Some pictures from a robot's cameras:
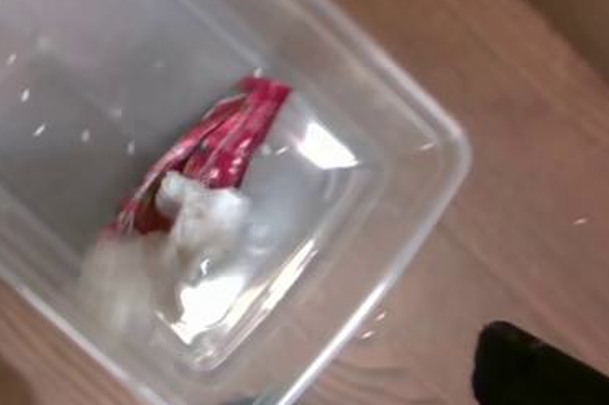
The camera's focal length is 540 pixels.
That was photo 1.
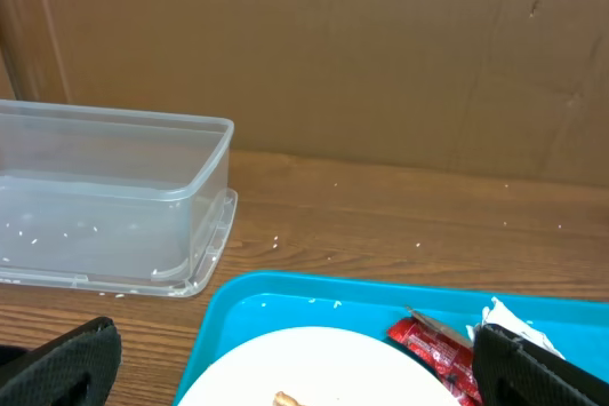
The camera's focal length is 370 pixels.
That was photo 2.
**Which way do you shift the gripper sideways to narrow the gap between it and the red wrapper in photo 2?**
right

